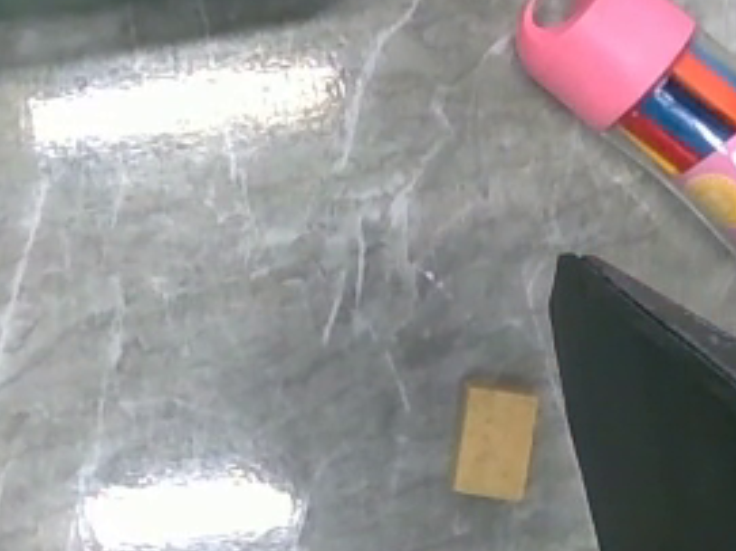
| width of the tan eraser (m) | 0.021 |
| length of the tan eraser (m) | 0.035 |
